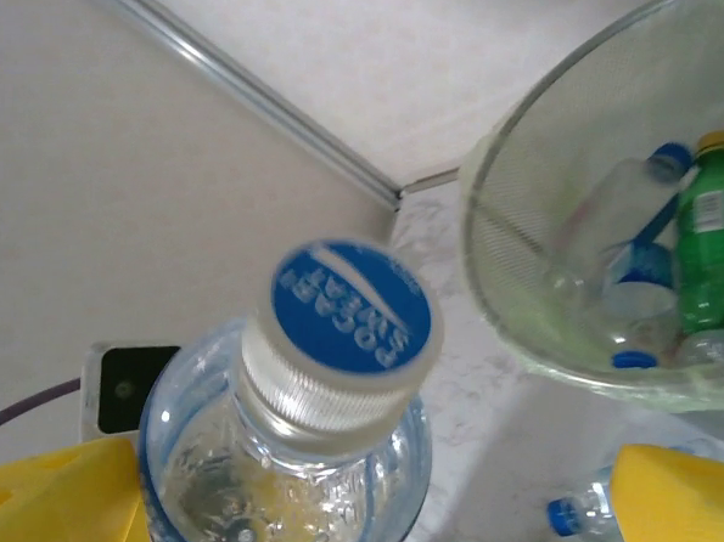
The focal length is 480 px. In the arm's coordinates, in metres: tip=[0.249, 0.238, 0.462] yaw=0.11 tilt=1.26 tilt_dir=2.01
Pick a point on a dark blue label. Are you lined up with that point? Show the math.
Dark blue label: at (351, 308)
Where the gripper would land if it went straight down: right of the image
Gap right in the image ≈ 0.024 m (as if seen from straight overhead; perspective puts the point's pixel left of the landing spot)
Gap up in the image ≈ 0.011 m
Image right, in the arm's axes = (cos(yaw), sin(yaw)) = (cos(0.11), sin(0.11)) = (0.994, 0.110)
Image up, in the arm's axes = (-sin(yaw), cos(yaw)) = (-0.110, 0.994)
Move = gap right * image right + gap up * image up = 0.024 * (0.994, 0.110) + 0.011 * (-0.110, 0.994) = (0.023, 0.014) m
New position = tip + move = (0.249, 0.238) + (0.023, 0.014) = (0.272, 0.252) m
Distance to move = sqrt(0.023^2 + 0.014^2) = 0.027 m
Lined up (within 0.02 m)? 0.027 >= 0.02, so no
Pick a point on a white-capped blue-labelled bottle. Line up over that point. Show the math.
White-capped blue-labelled bottle: at (331, 339)
Where the gripper would land if it went straight down: right of the image
Gap right in the image ≈ 0.022 m (as if seen from straight overhead; perspective puts the point's pixel left of the landing spot)
Gap up in the image ≈ 0.007 m
Image right, in the arm's axes = (cos(yaw), sin(yaw)) = (cos(0.11), sin(0.11)) = (0.994, 0.110)
Image up, in the arm's axes = (-sin(yaw), cos(yaw)) = (-0.110, 0.994)
Move = gap right * image right + gap up * image up = 0.022 * (0.994, 0.110) + 0.007 * (-0.110, 0.994) = (0.021, 0.009) m
New position = tip + move = (0.249, 0.238) + (0.021, 0.009) = (0.270, 0.247) m
Distance to move = sqrt(0.021^2 + 0.009^2) = 0.023 m
Lined up before moving (within 0.02 m)? 0.023 >= 0.02, so no
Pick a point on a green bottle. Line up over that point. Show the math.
Green bottle: at (720, 208)
Where the gripper would land if it went straight down: right of the image
Gap right in the image ≈ 0.074 m (as if seen from straight overhead; perspective puts the point's pixel left of the landing spot)
Gap up in the image ≈ 0.223 m
Image right, in the arm's axes = (cos(yaw), sin(yaw)) = (cos(0.11), sin(0.11)) = (0.994, 0.110)
Image up, in the arm's axes = (-sin(yaw), cos(yaw)) = (-0.110, 0.994)
Move = gap right * image right + gap up * image up = 0.074 * (0.994, 0.110) + 0.223 * (-0.110, 0.994) = (0.049, 0.230) m
New position = tip + move = (0.249, 0.238) + (0.049, 0.230) = (0.298, 0.468) m
Distance to move = sqrt(0.049^2 + 0.230^2) = 0.235 m
Lined up before moving (within 0.02 m)? 0.235 >= 0.02, so no
